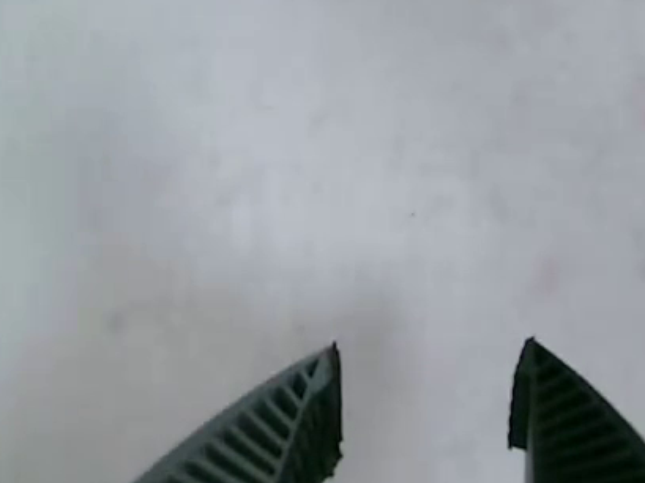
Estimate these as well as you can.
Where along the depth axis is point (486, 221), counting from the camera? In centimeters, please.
It's about 18 cm away.
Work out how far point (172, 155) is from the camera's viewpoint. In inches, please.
About 8 in.
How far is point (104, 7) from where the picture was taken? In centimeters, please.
Roughly 23 cm.
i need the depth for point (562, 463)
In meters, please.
I'd say 0.10 m.
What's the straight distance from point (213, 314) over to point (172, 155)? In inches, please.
approx 2 in
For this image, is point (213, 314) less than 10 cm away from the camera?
No.
